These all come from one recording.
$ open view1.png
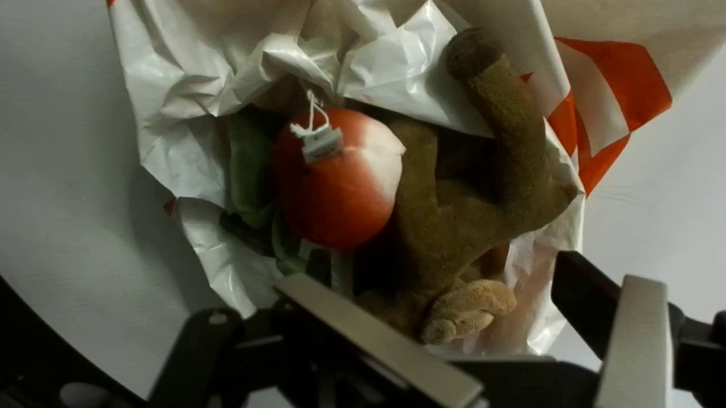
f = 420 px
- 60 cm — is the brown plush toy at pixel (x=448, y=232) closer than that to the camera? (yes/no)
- Yes
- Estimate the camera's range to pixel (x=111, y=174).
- 37.0 cm or so.
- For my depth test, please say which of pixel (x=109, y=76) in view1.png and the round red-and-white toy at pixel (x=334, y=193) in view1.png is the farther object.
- pixel (x=109, y=76) in view1.png
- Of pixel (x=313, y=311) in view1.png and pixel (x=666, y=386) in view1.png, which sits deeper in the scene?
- Pixel (x=313, y=311) in view1.png is the farther one.
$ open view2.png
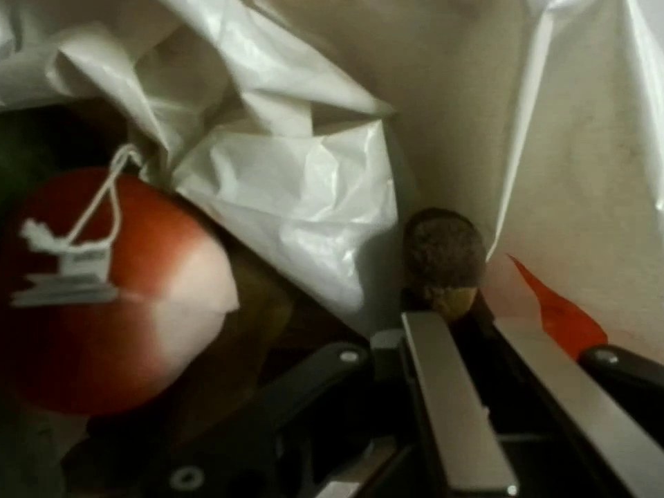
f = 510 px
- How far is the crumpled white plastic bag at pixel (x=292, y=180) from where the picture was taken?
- Its depth is about 13.9 cm.
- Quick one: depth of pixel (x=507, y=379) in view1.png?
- Close to 8.9 cm.
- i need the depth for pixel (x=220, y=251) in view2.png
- That's 15.1 cm.
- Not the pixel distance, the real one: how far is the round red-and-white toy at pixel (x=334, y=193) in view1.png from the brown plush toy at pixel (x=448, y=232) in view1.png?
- My estimate is 6.7 cm.
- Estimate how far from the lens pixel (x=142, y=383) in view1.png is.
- Around 56.8 cm.
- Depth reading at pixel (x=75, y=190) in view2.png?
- 13.7 cm or so.
